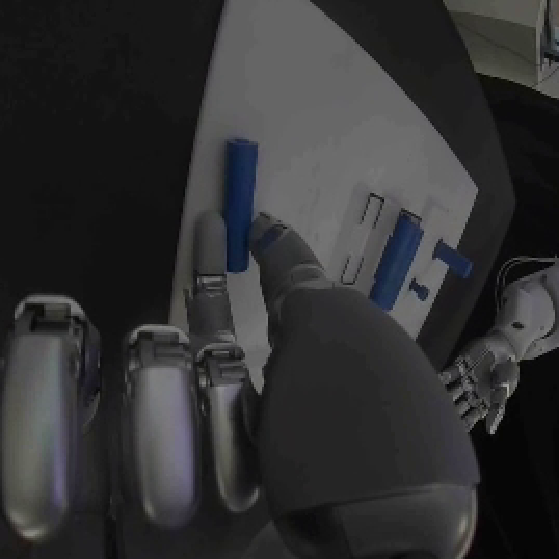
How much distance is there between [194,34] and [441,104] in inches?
9.03

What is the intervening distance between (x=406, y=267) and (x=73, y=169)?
22.1cm

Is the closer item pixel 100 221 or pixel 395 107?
pixel 100 221

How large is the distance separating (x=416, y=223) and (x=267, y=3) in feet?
0.587

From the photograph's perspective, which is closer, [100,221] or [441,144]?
[100,221]

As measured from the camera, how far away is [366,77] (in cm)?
15.9

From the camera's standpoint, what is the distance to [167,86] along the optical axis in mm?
100

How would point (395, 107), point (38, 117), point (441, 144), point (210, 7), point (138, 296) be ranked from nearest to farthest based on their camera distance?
point (38, 117)
point (210, 7)
point (138, 296)
point (395, 107)
point (441, 144)

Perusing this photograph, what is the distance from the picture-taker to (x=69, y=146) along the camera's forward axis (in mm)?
85

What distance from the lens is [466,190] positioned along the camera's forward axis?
0.319 m

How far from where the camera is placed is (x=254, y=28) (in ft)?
0.358

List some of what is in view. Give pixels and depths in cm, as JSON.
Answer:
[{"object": "bar", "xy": [240, 200], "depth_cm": 12.6}]

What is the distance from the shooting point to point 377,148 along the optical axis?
7.39 inches

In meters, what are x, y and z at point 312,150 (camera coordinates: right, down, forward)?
(0.020, -0.059, 0.155)

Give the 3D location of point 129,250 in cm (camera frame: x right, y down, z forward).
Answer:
(-6.8, -1.2, 11.6)

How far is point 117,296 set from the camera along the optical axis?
0.119 m

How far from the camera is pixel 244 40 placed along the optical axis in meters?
0.108

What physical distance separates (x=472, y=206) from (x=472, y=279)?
204mm
